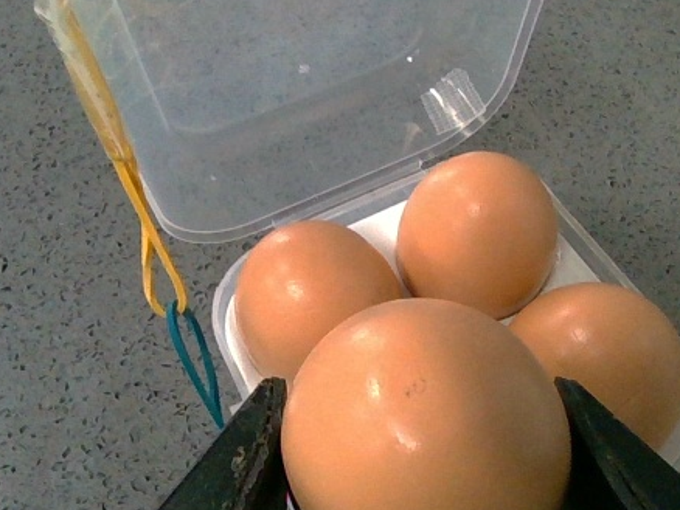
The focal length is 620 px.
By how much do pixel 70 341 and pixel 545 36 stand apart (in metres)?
0.229

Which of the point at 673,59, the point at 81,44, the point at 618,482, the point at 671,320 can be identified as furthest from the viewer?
the point at 673,59

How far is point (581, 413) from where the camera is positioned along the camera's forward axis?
87mm

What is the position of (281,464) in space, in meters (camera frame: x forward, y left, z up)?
(0.088, 0.008, -0.030)

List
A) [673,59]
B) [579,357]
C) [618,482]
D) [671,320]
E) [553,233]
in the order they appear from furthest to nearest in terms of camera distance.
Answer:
[673,59]
[671,320]
[553,233]
[579,357]
[618,482]

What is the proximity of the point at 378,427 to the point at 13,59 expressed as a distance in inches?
11.08

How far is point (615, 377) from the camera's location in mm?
124

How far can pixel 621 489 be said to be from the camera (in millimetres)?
72

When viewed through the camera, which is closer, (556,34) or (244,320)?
(244,320)

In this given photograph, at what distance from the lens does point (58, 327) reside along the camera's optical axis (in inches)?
8.02

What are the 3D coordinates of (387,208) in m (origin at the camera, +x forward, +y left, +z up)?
(0.176, -0.014, 0.013)

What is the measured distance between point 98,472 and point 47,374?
0.038 meters

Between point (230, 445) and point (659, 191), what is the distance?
196 millimetres

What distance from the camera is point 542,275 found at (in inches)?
6.10

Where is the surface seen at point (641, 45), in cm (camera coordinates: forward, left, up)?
(26.3, -13.0, 9.1)

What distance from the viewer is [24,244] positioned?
0.735ft

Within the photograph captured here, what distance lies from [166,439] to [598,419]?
0.132 meters

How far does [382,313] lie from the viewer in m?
0.087

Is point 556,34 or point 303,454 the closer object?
point 303,454

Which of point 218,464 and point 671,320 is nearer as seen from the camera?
point 218,464

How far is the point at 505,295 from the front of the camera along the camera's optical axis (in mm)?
152

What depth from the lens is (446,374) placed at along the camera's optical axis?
7.8cm
